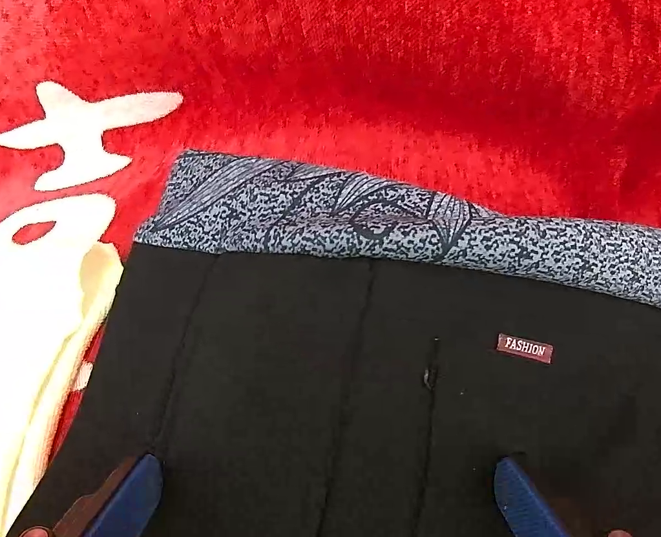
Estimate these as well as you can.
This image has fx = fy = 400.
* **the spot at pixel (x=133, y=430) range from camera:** 12cm.
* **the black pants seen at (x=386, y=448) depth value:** 11cm.
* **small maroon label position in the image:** (x=524, y=348)
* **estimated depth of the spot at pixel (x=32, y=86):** 18cm.
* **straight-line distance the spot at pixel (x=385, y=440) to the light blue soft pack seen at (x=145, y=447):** Light blue soft pack not found.
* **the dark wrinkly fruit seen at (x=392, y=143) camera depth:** No dark wrinkly fruit in view.
